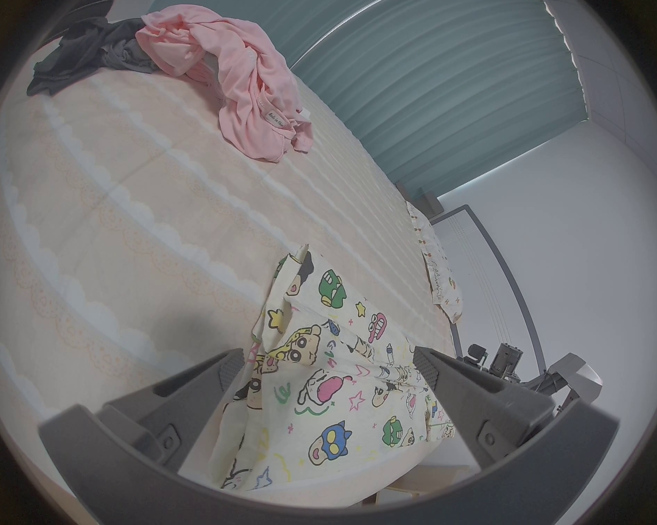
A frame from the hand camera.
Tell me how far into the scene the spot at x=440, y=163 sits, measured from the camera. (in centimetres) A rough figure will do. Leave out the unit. 132
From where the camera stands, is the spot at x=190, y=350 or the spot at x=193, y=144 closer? spot at x=190, y=350
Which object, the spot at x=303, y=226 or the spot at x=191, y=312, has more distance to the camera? spot at x=303, y=226
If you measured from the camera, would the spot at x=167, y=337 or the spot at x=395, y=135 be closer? spot at x=167, y=337
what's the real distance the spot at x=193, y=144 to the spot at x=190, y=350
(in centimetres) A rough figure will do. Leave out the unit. 21
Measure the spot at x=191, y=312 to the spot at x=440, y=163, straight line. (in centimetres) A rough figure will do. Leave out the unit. 186
